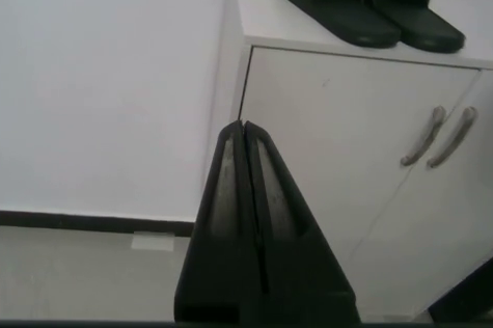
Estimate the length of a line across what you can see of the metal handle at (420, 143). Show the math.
Real size ≈ 7.6 cm
Opposite edges: (407, 165), (443, 109)
Size in pixels = √((443 - 407)² + (165 - 109)²) = 67 px
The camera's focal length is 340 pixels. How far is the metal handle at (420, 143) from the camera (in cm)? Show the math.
Depth = focal length · real size / size in pixels = 340 · 7.6 / 67 = 38.6 cm
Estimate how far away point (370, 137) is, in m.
0.371
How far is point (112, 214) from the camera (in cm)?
84.3
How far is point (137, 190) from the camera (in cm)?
78.9
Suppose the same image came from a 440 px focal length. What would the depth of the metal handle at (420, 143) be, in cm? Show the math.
Depth = focal length · real size / size in pixels = 440 · 7.6 / 67 = 49.9 cm
